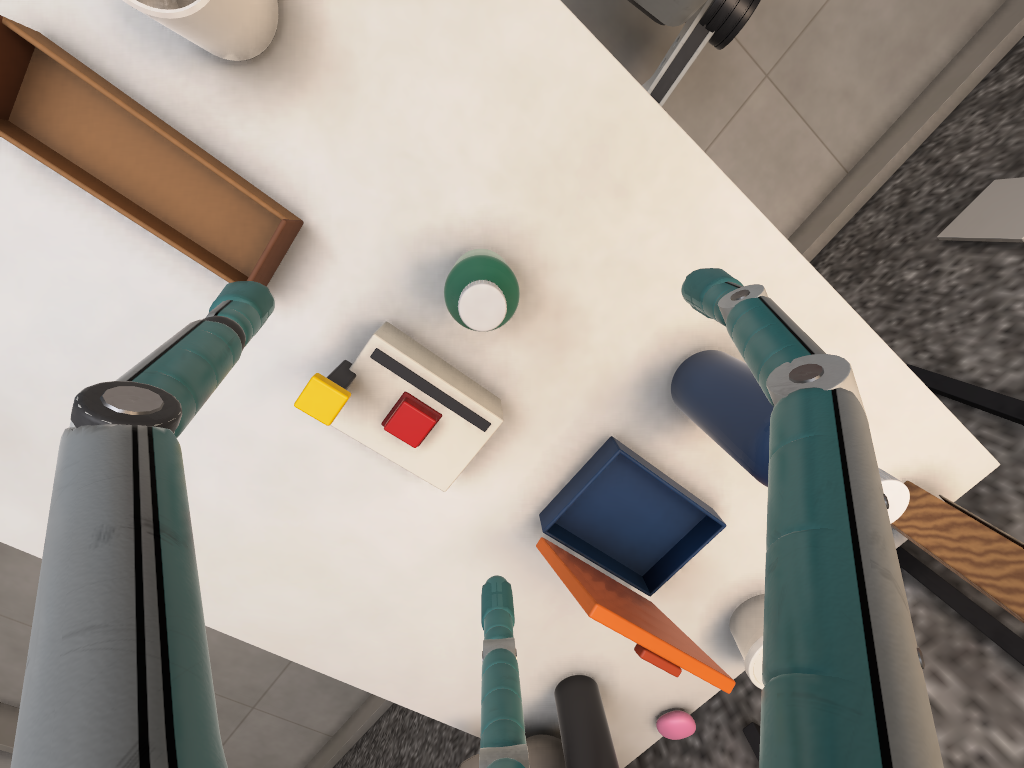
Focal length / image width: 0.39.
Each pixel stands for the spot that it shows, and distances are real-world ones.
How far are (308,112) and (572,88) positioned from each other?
0.663 feet

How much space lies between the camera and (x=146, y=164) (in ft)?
1.050

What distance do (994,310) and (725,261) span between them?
1.916 feet

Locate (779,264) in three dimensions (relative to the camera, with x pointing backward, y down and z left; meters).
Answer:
(-0.386, -0.109, -0.244)

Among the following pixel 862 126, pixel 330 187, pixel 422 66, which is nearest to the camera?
pixel 422 66

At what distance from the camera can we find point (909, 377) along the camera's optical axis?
1.433ft

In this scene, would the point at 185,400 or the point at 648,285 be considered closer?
the point at 185,400

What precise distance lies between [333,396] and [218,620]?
15.26 inches

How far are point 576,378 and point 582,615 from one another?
31.2cm

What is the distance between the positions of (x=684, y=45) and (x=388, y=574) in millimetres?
894

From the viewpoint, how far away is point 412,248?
0.358 meters

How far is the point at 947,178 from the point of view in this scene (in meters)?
0.834

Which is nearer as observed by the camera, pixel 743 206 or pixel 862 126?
pixel 743 206

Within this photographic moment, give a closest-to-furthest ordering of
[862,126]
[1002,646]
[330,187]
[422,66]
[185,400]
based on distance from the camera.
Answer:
[185,400] → [422,66] → [330,187] → [1002,646] → [862,126]

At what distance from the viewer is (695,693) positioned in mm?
588

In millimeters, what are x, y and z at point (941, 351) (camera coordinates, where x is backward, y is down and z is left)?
(-659, -51, -670)

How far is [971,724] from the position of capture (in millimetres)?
430

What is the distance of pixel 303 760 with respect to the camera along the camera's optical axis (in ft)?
5.478

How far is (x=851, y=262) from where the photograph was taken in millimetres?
912

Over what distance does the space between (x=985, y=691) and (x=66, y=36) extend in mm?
983

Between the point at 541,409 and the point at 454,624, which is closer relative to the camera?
the point at 541,409

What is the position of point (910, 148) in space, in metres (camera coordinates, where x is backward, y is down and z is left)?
(-0.944, -0.526, -0.891)

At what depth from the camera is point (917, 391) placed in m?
0.444
